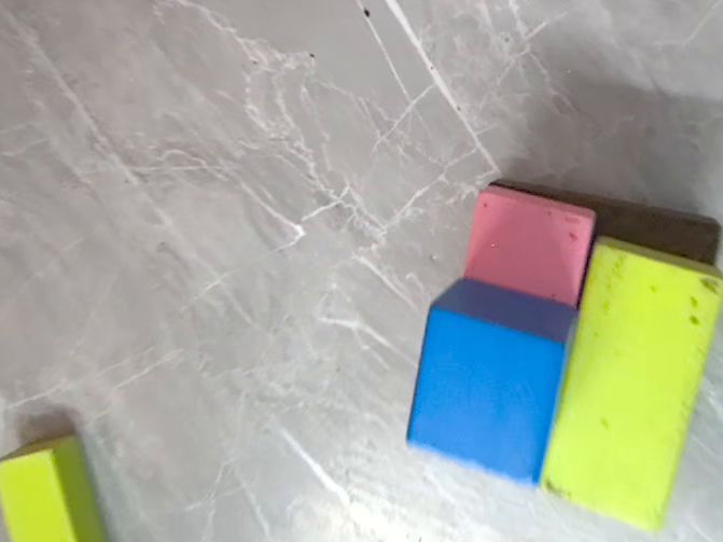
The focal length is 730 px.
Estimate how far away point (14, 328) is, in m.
0.286
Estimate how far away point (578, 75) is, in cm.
21.5
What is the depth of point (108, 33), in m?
0.263
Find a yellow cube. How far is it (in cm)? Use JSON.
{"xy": [651, 294], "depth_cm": 16.9}
